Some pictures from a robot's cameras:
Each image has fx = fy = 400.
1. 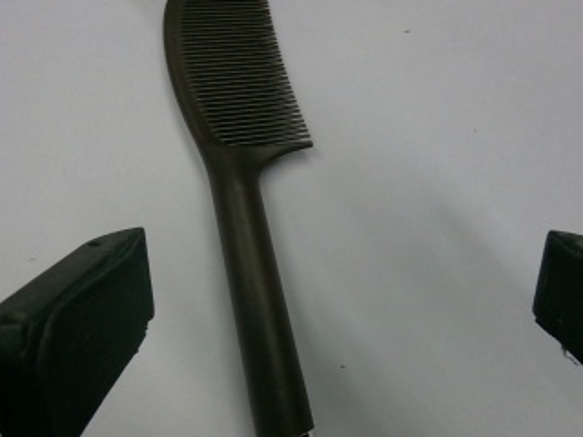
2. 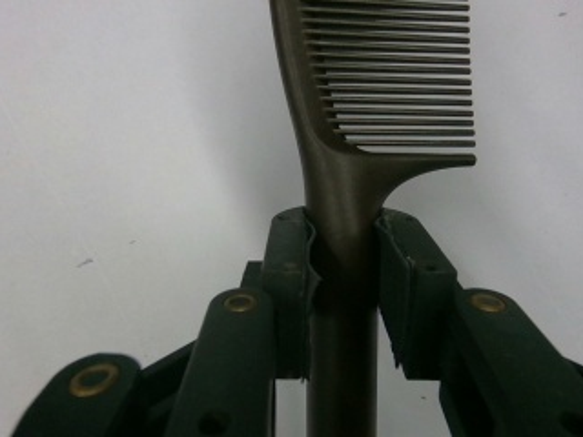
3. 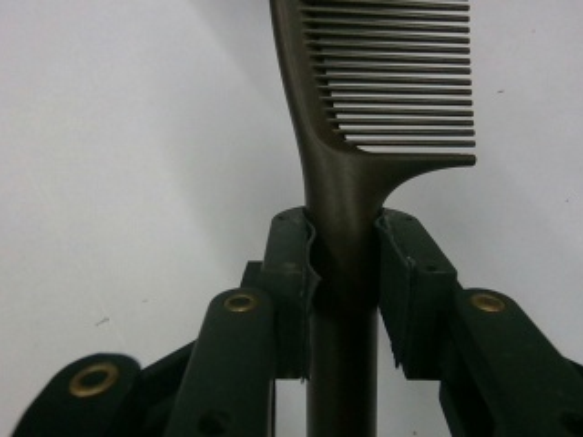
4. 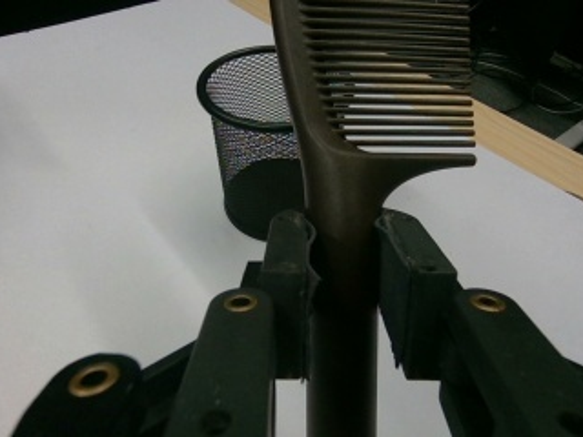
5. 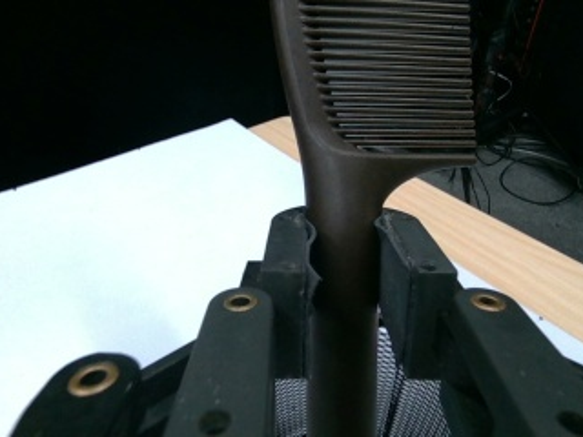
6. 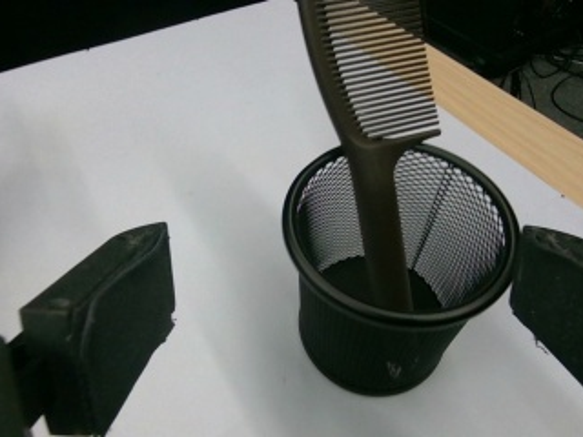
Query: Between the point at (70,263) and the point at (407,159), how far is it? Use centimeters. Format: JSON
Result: {"estimate_cm": 22.1}
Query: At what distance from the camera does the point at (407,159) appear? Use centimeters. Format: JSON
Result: {"estimate_cm": 17.9}
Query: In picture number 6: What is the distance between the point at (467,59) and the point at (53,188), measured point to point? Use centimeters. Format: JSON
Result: {"estimate_cm": 154.2}
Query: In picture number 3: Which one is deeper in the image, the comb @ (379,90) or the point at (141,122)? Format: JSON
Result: {"estimate": "point at (141,122)"}
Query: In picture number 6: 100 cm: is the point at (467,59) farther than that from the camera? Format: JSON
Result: {"estimate": true}
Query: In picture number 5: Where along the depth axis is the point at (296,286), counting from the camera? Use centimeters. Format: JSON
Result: {"estimate_cm": 7.7}
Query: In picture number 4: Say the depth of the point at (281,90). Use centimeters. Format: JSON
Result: {"estimate_cm": 27.2}
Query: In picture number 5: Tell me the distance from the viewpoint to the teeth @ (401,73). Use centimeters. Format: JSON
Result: {"estimate_cm": 9.8}
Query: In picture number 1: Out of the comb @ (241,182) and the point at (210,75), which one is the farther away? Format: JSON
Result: {"estimate": "point at (210,75)"}
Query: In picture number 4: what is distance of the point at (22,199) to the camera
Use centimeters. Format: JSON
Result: {"estimate_cm": 30.2}
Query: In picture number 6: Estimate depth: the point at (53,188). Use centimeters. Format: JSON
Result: {"estimate_cm": 30.5}
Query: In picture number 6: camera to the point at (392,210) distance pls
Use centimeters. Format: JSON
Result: {"estimate_cm": 15.4}
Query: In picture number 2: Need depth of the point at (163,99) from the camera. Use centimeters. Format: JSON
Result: {"estimate_cm": 16.2}
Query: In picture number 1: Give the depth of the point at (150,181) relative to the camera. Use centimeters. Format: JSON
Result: {"estimate_cm": 16.6}
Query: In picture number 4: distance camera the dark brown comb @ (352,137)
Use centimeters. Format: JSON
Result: {"estimate_cm": 9.9}
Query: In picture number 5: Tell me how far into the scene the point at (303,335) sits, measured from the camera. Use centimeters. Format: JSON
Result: {"estimate_cm": 7.9}
